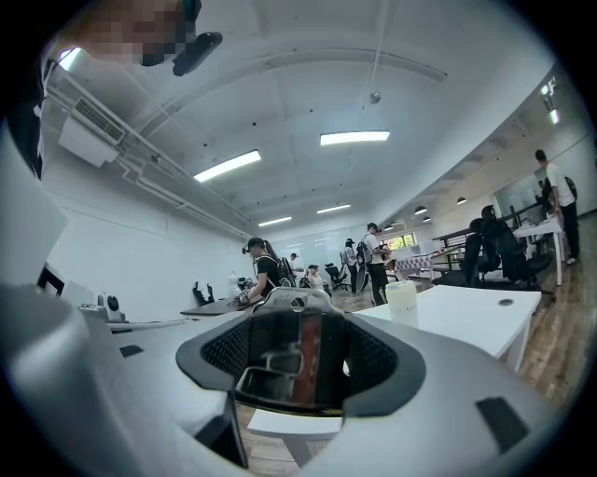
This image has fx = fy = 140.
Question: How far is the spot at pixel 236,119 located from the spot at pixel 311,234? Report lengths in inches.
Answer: 175.8 inches

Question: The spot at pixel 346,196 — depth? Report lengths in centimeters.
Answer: 533.5 centimeters

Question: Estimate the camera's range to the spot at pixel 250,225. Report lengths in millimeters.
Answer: 5842 millimeters

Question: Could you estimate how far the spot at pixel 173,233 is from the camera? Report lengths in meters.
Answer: 2.479 meters

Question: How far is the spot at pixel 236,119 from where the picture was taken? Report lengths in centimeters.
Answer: 181.5 centimeters

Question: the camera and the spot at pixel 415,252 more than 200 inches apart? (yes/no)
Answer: no

